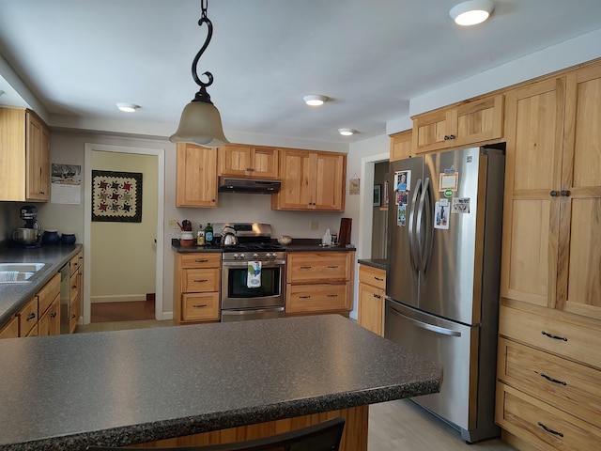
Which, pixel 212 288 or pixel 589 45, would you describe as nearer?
pixel 589 45

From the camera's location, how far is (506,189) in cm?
232

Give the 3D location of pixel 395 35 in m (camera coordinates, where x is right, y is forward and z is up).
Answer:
(0.48, 2.00, 0.95)

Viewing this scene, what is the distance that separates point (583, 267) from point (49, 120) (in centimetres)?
445

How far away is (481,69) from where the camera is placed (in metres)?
2.44

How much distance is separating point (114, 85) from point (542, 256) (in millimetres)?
3048

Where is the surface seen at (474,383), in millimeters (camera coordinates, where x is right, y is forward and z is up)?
(1015, 2320, -922)

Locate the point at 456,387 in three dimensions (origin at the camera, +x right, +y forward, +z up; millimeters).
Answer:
(931, 2369, -964)

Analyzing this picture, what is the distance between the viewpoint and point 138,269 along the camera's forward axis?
5.57m

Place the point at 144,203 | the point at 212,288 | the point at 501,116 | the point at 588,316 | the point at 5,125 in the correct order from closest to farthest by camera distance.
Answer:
the point at 588,316
the point at 501,116
the point at 5,125
the point at 212,288
the point at 144,203

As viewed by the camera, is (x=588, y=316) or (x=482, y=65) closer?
(x=588, y=316)

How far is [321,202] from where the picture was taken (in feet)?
16.4

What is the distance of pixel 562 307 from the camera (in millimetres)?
2016

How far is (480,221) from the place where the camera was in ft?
7.45

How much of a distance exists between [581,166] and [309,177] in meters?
3.25

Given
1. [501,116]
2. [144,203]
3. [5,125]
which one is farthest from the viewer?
[144,203]

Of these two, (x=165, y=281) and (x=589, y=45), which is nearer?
(x=589, y=45)

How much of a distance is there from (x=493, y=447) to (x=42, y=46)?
3.46m

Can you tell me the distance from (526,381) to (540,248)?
0.73 m

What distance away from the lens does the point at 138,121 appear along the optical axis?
4.14 meters

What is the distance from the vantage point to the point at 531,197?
2180 mm

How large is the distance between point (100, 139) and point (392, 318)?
353 cm

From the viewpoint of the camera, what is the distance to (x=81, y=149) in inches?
167
